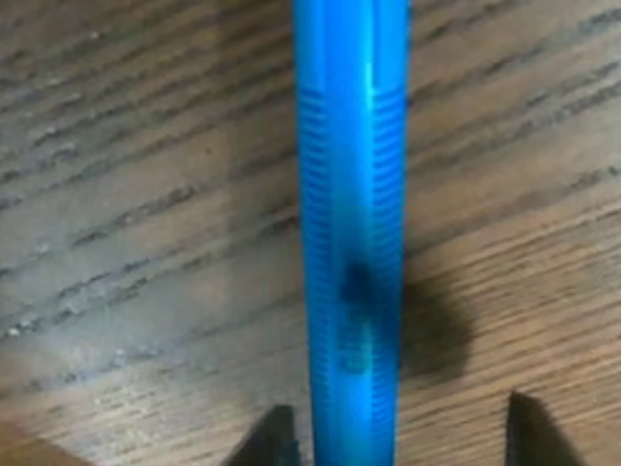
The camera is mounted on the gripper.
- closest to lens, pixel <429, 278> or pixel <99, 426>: Pixel <429, 278>.
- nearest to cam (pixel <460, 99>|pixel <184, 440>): Pixel <460, 99>.
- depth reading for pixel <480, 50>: 0.075 m.
